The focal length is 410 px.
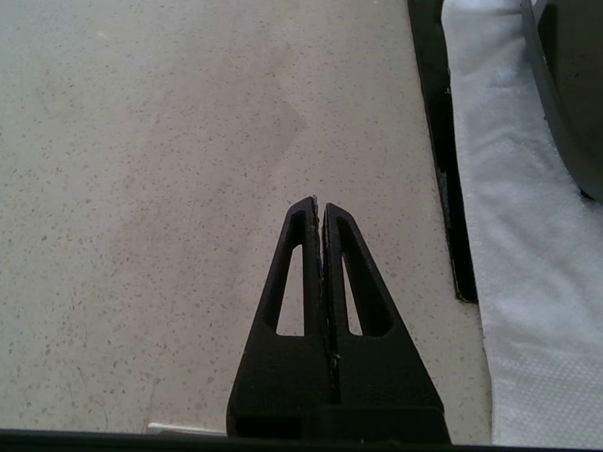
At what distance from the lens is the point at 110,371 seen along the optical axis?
0.829 feet

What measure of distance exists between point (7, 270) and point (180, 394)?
0.16 meters

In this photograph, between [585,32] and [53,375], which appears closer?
[53,375]

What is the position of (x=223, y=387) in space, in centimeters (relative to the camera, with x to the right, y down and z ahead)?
(-5.0, 10.3, 25.6)

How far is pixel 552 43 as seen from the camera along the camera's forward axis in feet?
1.14

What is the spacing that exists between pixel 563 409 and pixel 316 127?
0.28m

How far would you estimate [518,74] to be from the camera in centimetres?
41.6

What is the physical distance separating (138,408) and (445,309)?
22.0cm

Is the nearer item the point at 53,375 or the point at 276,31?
the point at 53,375

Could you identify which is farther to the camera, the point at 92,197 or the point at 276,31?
the point at 276,31

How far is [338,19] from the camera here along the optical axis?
46.8 centimetres

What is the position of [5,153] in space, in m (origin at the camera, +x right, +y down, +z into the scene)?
(-0.249, -0.061, 0.328)

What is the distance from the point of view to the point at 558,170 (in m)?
0.37

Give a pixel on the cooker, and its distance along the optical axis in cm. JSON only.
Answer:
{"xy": [601, 94], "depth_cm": 31.1}

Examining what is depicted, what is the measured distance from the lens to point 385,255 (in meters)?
0.32

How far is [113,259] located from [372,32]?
1.204ft

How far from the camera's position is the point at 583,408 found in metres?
0.28

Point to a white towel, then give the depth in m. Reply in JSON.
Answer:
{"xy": [538, 263], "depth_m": 0.329}

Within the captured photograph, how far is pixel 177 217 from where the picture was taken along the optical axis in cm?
31.2
